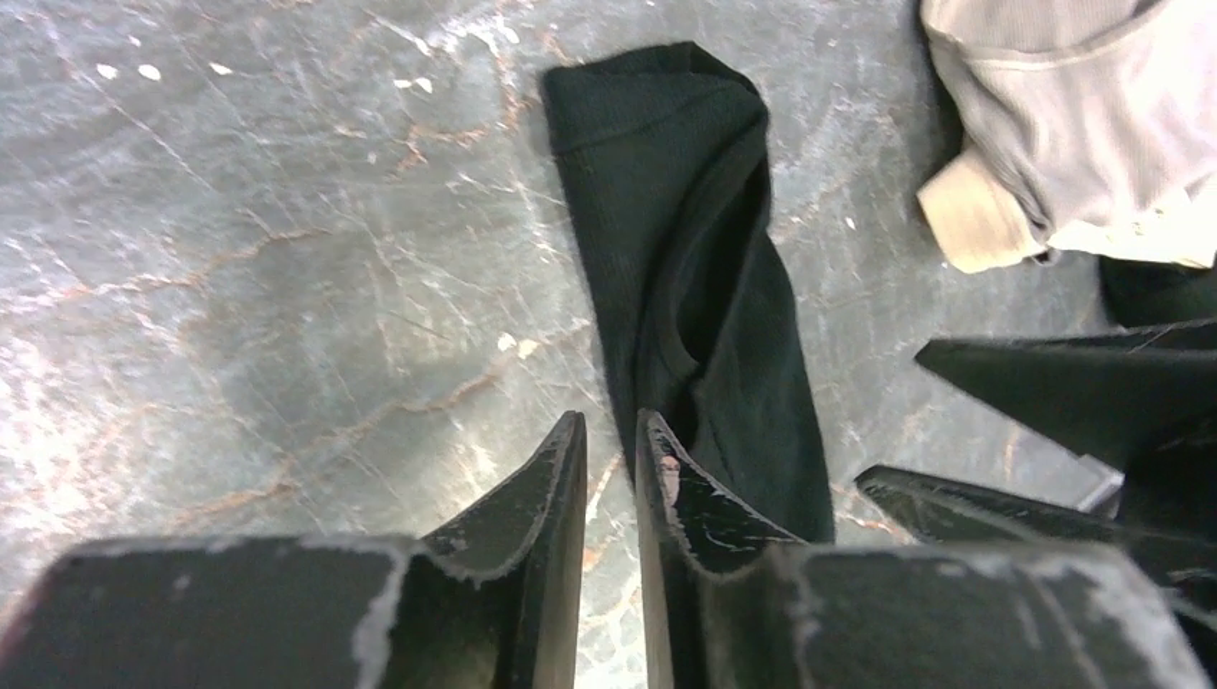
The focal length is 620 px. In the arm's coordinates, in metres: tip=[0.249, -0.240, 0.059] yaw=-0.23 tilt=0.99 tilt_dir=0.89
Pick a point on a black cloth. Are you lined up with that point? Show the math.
Black cloth: at (656, 114)
Spot straight below the gripper: (522, 403)
Offset right in the image ~ 0.036 m
Offset up in the image ~ 0.088 m
Image right, in the arm's axes = (cos(yaw), sin(yaw)) = (cos(-0.23), sin(-0.23)) = (0.974, -0.228)
Image up, in the arm's axes = (-sin(yaw), cos(yaw)) = (0.228, 0.974)
Move = offset right * image right + offset up * image up = 0.036 * (0.974, -0.228) + 0.088 * (0.228, 0.974) = (0.055, 0.078) m
Goal = tip + move = (0.249, -0.240) + (0.055, 0.078) = (0.304, -0.162) m
Length of the move = sqrt(0.055**2 + 0.078**2) = 0.095 m
Lined up (within 0.02 m)? 0.095 >= 0.02, so no
